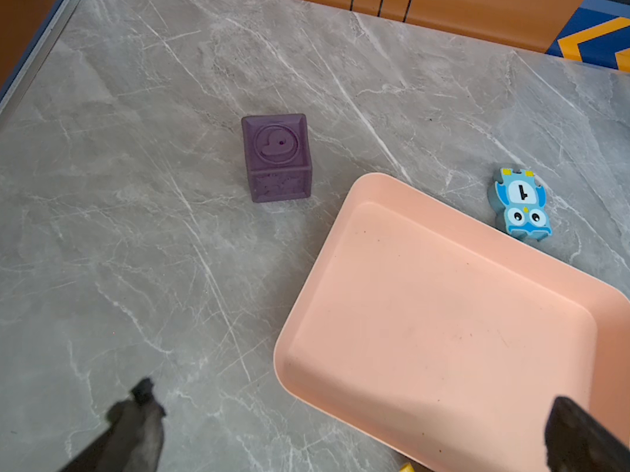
With respect to the fingers, the dark purple cube near (278, 159) is located on the left.
Lining my fingers up with the pink tray near (442, 327) takes a sideways move of 3 inches to the right.
The distance separating the small blue cartoon toy near (517, 193) from the fingertips is 13 inches.
Ignoring sideways offset, the pink tray near (442, 327) is ahead of the fingertips along the approach axis by 8 inches.
